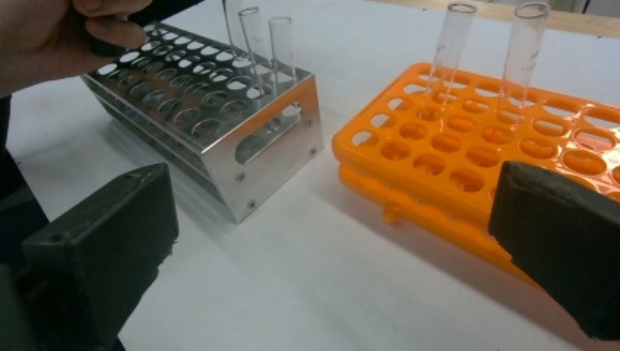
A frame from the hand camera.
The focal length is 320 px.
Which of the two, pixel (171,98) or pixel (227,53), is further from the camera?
pixel (227,53)
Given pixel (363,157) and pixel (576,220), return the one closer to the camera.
pixel (576,220)
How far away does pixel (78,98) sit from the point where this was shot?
41.3 cm
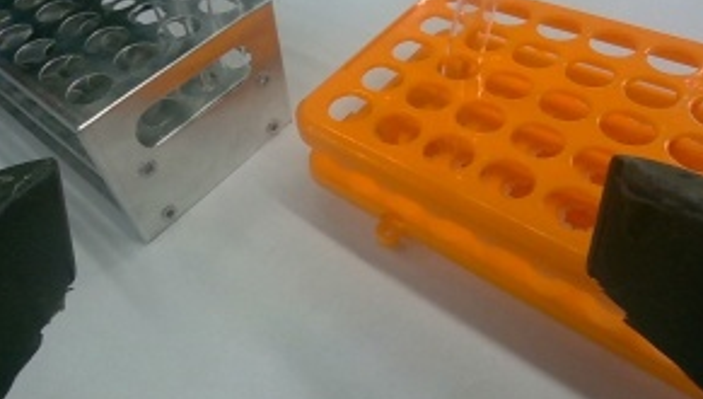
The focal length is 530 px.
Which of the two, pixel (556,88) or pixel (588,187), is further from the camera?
pixel (556,88)
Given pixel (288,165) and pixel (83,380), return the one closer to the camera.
pixel (83,380)
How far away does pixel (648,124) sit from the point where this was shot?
19.7 cm
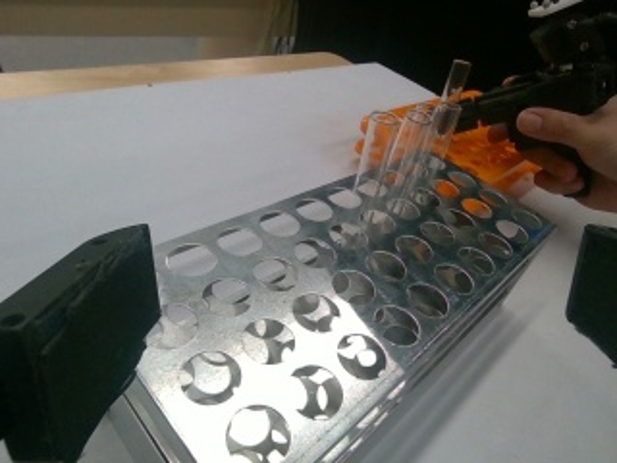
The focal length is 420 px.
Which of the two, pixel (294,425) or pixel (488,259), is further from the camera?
pixel (488,259)
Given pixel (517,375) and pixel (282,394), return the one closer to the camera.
pixel (282,394)
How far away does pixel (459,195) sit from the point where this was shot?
25.7 cm
